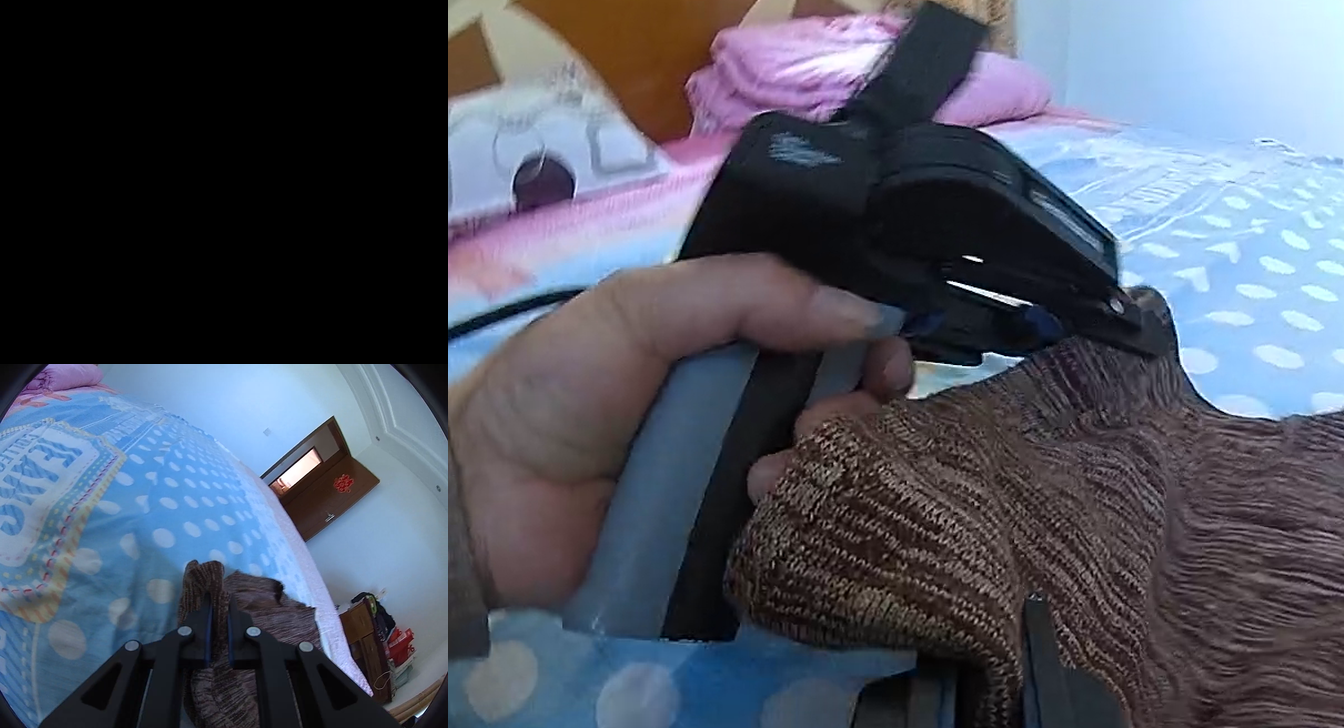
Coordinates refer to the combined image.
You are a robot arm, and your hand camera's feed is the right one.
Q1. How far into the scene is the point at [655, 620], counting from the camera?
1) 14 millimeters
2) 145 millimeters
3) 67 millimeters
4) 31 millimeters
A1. 2) 145 millimeters

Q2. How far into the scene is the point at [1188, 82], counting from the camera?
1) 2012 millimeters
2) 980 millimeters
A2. 1) 2012 millimeters

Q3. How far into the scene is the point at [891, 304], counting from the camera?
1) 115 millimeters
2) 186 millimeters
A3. 2) 186 millimeters

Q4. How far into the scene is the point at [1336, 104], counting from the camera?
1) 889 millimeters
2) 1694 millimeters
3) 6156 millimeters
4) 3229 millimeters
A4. 2) 1694 millimeters

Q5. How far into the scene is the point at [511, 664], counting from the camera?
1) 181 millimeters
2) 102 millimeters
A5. 1) 181 millimeters

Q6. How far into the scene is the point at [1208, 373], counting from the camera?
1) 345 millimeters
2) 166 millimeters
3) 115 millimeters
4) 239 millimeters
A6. 1) 345 millimeters

